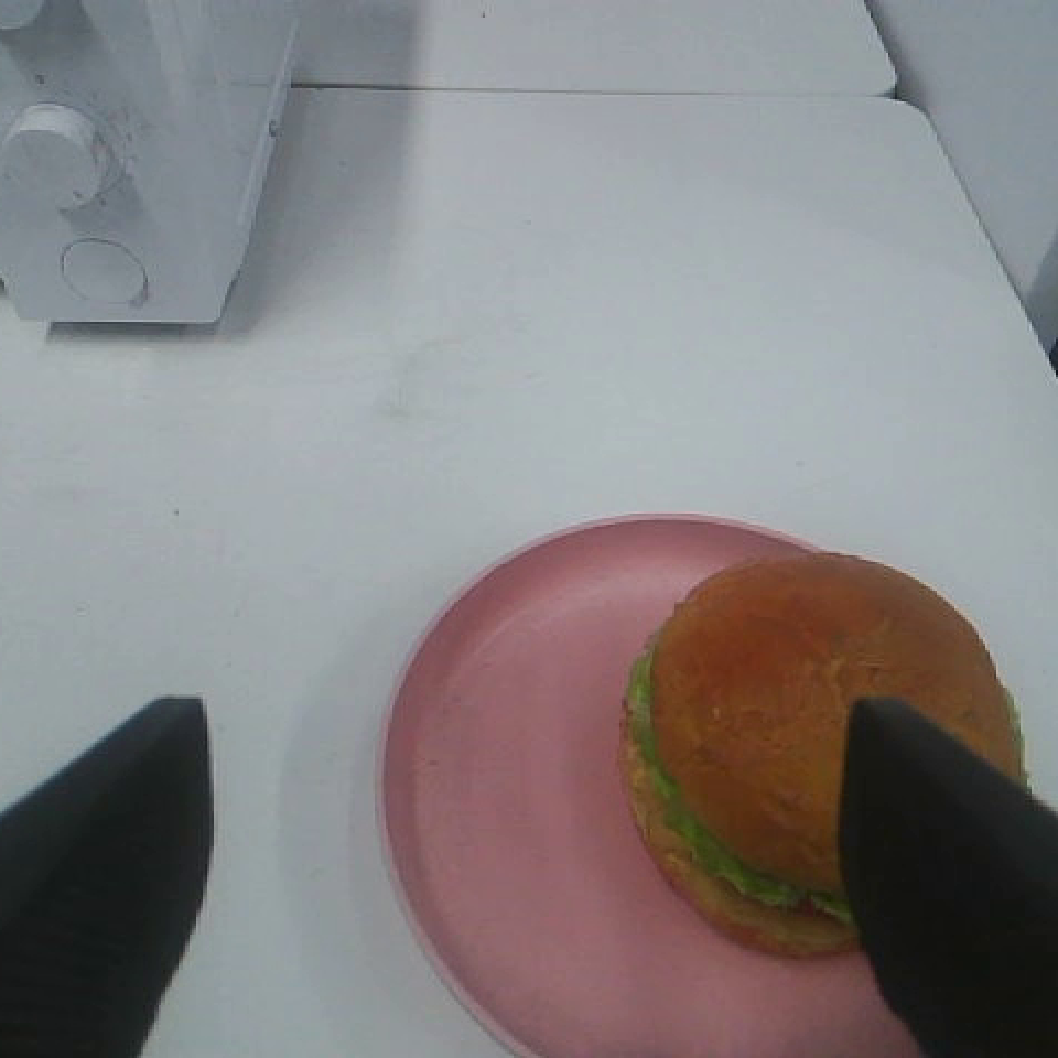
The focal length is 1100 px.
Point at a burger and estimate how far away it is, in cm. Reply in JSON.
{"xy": [748, 682], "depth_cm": 30.4}
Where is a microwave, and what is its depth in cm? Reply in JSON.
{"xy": [73, 148], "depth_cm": 42.9}
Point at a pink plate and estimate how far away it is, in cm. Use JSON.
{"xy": [547, 920], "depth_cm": 34.6}
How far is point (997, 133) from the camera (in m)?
0.61
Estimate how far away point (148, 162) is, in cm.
45.2
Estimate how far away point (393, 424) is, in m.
0.50
